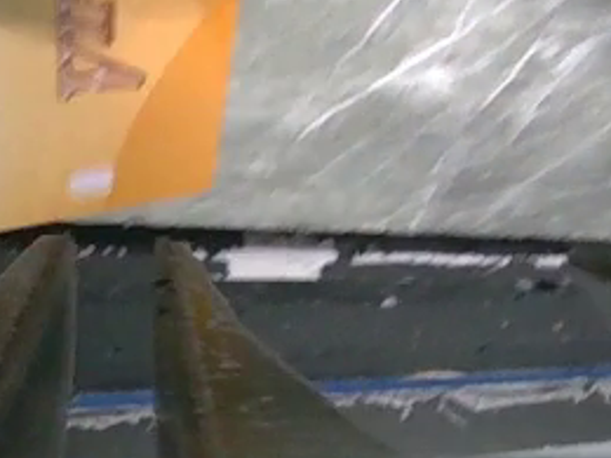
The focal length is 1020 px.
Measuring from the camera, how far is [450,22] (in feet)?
0.663

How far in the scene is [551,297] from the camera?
32.0cm

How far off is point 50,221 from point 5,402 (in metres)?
0.128

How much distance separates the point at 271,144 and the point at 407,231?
0.199 ft

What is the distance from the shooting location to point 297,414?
0.086 m

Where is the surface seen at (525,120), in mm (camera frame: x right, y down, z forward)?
(49, -25, 240)

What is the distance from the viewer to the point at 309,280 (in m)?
0.262

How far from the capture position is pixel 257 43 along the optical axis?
18.7cm

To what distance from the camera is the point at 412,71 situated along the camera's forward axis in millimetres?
211

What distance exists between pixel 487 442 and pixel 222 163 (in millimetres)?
214

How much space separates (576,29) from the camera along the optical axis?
219mm

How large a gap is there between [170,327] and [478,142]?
0.148 metres

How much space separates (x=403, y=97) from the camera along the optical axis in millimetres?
216

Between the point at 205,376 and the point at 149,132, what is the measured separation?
0.109 m

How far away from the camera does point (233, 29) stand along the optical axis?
18.1 centimetres

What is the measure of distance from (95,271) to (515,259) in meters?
0.124

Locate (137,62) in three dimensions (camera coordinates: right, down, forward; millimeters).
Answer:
(-30, -30, 178)

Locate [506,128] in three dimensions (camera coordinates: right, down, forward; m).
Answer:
(0.045, -0.023, 0.240)
